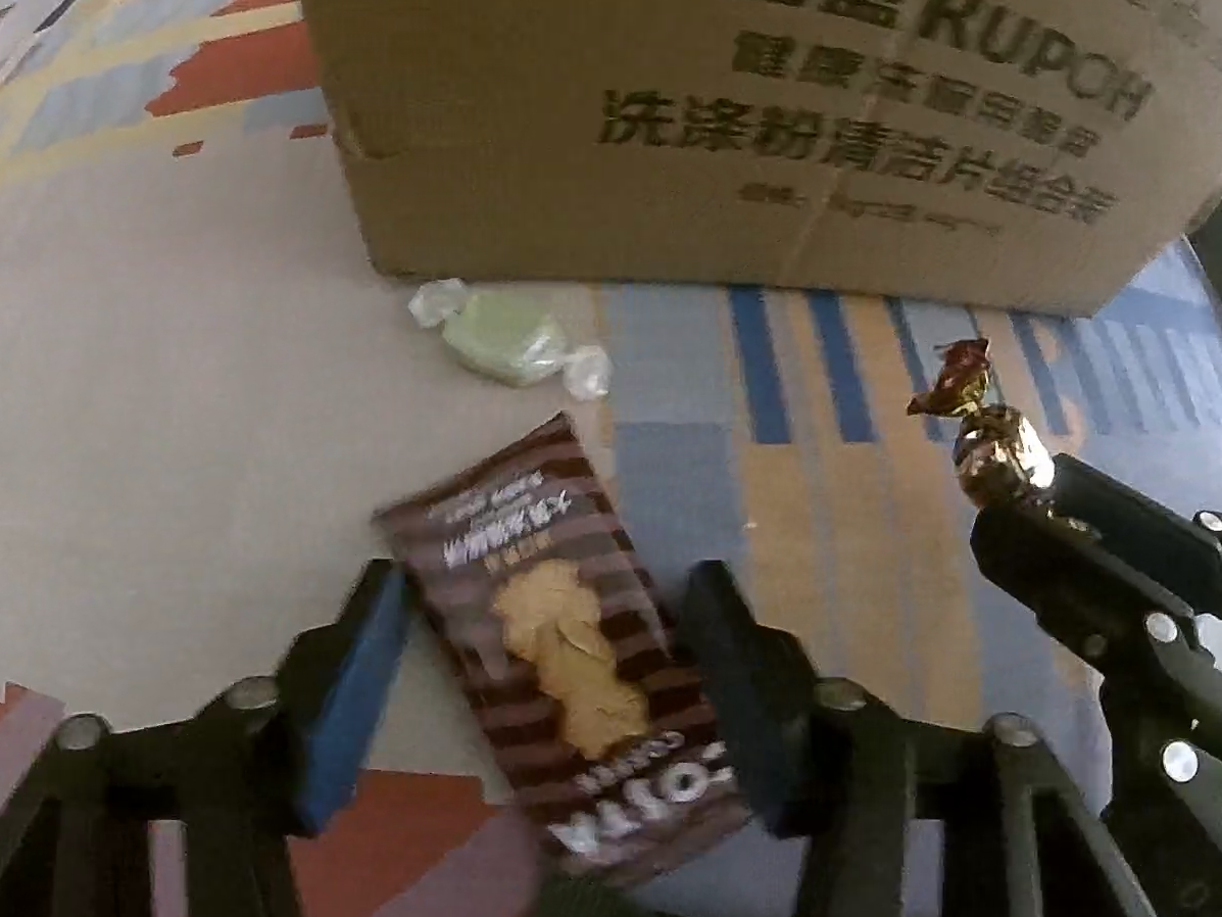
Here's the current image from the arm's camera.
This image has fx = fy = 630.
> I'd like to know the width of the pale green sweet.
2.6 centimetres
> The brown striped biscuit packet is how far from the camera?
11.3 centimetres
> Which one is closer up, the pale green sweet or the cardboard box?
the cardboard box
